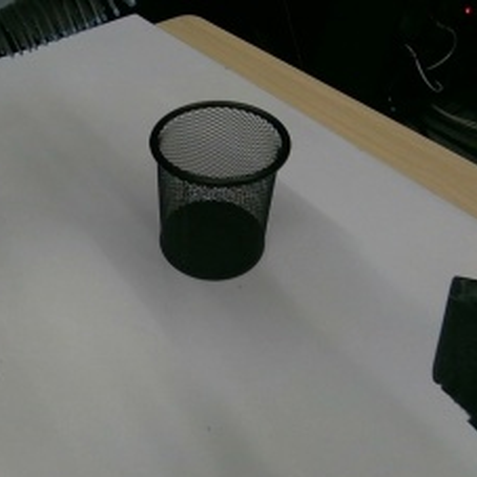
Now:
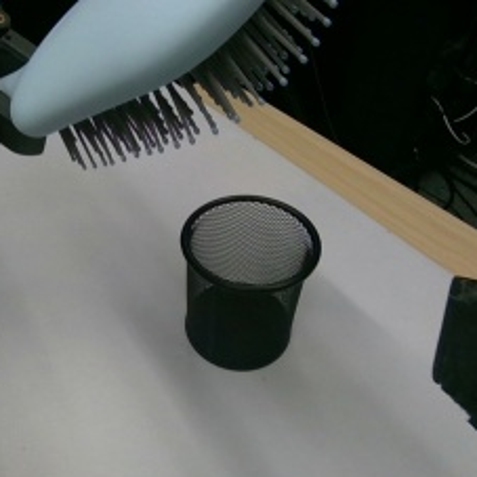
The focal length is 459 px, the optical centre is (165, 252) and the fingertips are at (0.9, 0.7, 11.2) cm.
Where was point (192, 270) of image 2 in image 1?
[162, 172]
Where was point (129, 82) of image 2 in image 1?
out of view
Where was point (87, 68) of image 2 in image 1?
out of view
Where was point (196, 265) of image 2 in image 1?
[166, 164]
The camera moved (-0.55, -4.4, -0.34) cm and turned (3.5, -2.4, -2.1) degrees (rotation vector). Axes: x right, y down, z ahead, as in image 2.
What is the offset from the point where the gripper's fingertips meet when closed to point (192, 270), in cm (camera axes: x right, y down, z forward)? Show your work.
Match in image 1: (162, 172)
Lens distortion: small
With the camera's turn undone = (162, 172) rotated by (-3.5, 2.4, 2.1) degrees = (184, 201)
Parallax in y = 201 − 270 = -69 px
Pixels from centre = 201 − 252 = -51 px
Depth = (focal length × move down − pixels from centre × move ahead) / parallax = (459 × (-4.4) − (-51) × (-0.34)) / (-69) = (-2019.6 − 17.34) / (-69) = -2036.94 / (-69) = 29.5 cm
Right of the camera = (x − centre x) × depth / focal length = (192 − 165) × 29.5 / 459 = 1.7 cm
Down from the camera = (y − centre y) × depth / focal length = (270 − 252) × 29.5 / 459 = 1.2 cm
From the fingertips = (right, down, depth) − fingertips = (1.7, 1.2, 29.5) − (0.9, 0.7, 11.2) = (0.8, 0.5, 18.3) cm
Between the fingers? no
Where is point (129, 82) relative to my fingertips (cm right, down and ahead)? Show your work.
Match in image 1: out of view, so can't triangulate
Depth ≈ 13.7 cm
Right of the camera = (x − centre x) × depth / focal length = (129 − 165) × 13.7 / 459 = -1.1 cm
Down from the camera = (y − centre y) × depth / focal length = (82 − 252) × 13.7 / 459 = -5.1 cm
From the fingertips = (right, down, depth) − fingertips = (-1.1, -5.1, 13.7) − (0.9, 0.7, 11.2) = (-2.0, -5.8, 2.5) cm
Between the fingers? no
